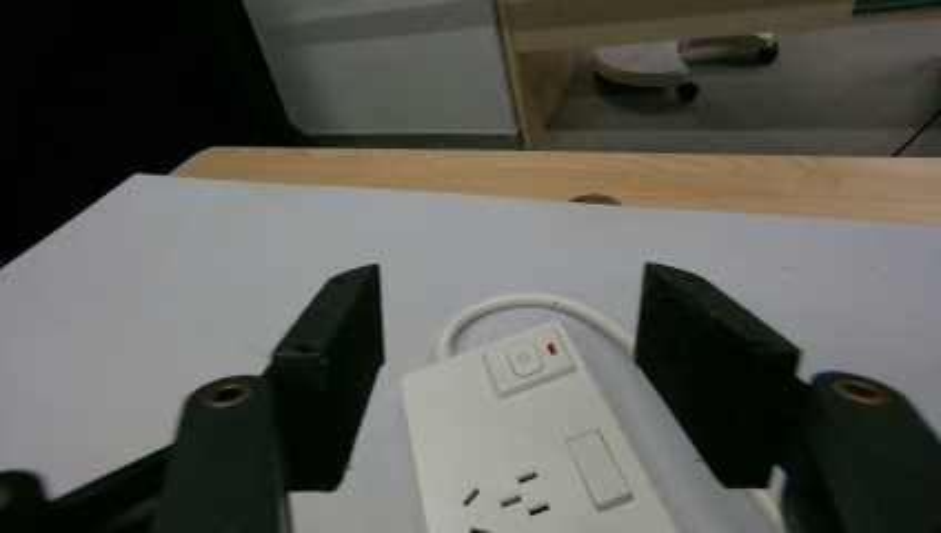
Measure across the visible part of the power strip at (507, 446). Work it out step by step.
Physical span ≈ 8.4 cm
Opposite edges: (417, 463), (617, 426)
Span in pixels = √((617 - 417)² + (463 - 426)²) = 203 px
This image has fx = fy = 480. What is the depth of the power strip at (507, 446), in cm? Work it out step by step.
Depth = focal length × physical span / span in pixels = 480 × 8.4 / 203 = 19.9 cm
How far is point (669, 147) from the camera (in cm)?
138.9
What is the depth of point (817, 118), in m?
1.323
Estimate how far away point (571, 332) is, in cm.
26.3
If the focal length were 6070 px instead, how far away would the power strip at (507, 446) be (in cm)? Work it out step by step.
Depth = focal length × physical span / span in pixels = 6070 × 8.4 / 203 = 251.2 cm
